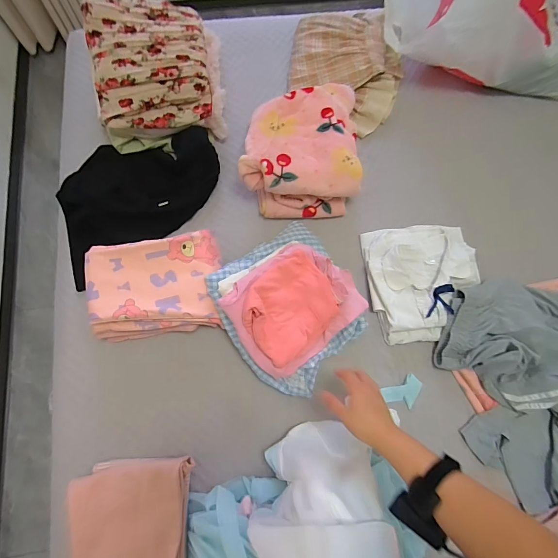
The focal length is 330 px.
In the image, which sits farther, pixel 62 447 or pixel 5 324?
pixel 5 324

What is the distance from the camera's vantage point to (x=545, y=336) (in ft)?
2.194

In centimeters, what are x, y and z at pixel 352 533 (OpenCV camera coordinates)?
(8.2, 28.6, 37.2)

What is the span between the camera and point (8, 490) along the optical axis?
1065 millimetres

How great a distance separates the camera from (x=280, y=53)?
3.010 feet

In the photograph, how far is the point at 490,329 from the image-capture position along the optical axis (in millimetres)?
681

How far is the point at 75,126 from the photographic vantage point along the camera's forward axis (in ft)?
2.911

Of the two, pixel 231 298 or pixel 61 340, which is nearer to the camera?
pixel 231 298

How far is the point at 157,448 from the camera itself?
0.656m

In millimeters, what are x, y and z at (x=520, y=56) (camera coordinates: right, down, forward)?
(566, -521, 776)

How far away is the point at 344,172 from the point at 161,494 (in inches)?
27.22

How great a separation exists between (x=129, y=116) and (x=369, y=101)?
22.88 inches

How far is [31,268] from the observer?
50.92 inches

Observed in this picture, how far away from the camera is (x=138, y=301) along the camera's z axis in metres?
0.631

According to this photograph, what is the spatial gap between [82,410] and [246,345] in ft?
1.208

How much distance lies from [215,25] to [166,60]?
0.358 m

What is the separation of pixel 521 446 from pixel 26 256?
5.429ft

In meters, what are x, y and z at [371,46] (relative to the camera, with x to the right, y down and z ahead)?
(0.236, -0.591, 0.842)

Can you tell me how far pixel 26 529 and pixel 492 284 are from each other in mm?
1524

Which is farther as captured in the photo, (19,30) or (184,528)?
(19,30)

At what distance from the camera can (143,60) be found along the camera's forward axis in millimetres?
724

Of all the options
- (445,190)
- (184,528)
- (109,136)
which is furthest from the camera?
(445,190)

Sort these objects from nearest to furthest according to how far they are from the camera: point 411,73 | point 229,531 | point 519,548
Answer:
point 519,548, point 229,531, point 411,73
